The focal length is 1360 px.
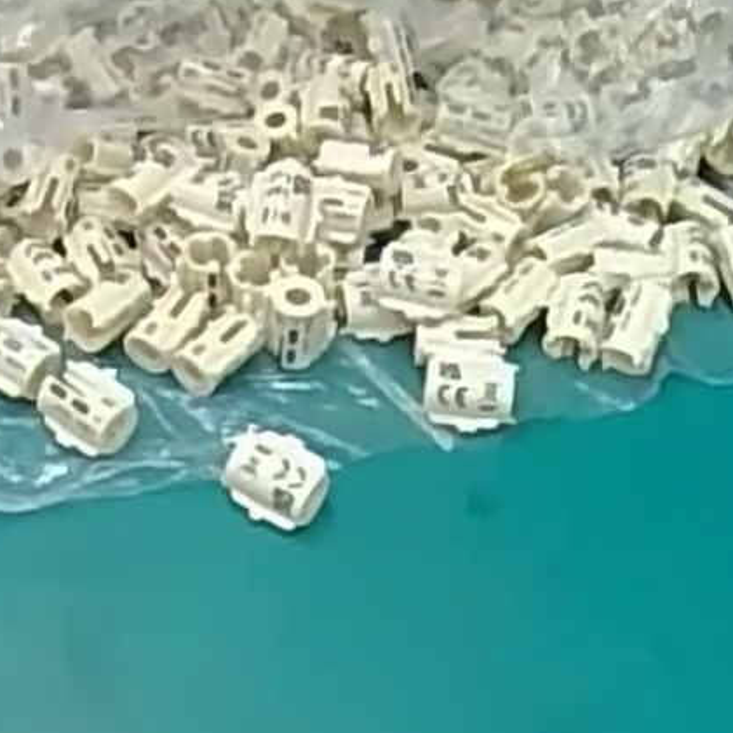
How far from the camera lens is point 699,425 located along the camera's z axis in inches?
13.93

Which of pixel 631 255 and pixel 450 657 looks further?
pixel 631 255

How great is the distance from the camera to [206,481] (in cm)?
32.9

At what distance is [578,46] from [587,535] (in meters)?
0.161

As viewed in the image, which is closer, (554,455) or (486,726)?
(486,726)

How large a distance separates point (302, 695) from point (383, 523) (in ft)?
0.148

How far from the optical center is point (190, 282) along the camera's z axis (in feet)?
1.160

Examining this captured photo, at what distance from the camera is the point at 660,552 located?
0.327 meters

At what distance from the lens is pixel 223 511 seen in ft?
1.070

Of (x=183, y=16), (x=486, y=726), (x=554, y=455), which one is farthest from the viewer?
(x=183, y=16)

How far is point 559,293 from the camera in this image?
36.4 centimetres

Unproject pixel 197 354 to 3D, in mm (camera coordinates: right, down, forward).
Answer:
(-43, -3, 343)

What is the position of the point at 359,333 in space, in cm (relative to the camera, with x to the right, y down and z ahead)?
(-0.2, -0.9, 36.6)

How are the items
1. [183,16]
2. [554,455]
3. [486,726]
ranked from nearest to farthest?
1. [486,726]
2. [554,455]
3. [183,16]

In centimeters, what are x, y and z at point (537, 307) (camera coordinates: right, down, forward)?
(4.5, -1.6, 36.4)

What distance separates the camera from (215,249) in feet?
1.161

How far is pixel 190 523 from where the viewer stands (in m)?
0.326

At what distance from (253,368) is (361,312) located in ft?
0.107

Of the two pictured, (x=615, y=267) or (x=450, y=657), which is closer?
(x=450, y=657)

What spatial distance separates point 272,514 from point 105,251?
9.2 cm

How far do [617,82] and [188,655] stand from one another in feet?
0.711

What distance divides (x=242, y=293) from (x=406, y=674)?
10.5 cm

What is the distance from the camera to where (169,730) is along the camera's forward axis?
30.2 cm
